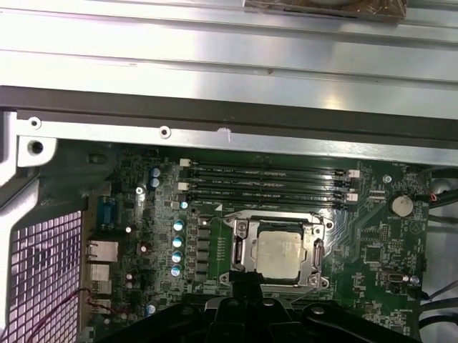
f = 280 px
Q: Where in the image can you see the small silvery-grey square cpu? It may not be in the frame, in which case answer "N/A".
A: [280, 253]
